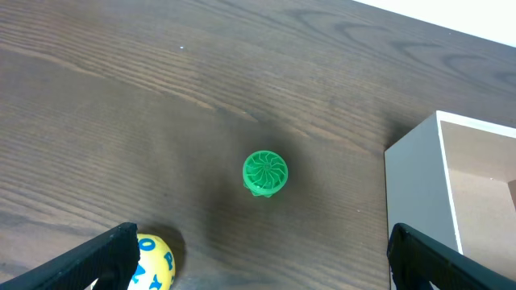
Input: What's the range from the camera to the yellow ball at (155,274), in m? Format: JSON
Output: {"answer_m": 0.208}
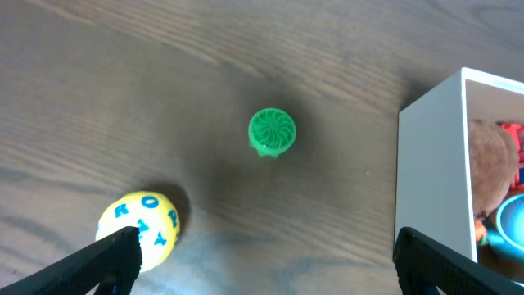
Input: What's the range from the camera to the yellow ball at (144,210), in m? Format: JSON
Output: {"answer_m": 0.212}
